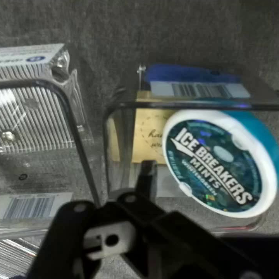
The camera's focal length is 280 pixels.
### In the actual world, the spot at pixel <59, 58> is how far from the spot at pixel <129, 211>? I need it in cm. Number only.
12.6

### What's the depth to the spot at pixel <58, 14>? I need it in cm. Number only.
18.2

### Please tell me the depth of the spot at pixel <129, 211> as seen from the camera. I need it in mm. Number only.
108

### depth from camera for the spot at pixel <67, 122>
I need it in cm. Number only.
22.0

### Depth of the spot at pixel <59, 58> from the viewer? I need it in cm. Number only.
19.4

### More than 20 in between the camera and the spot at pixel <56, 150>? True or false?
false

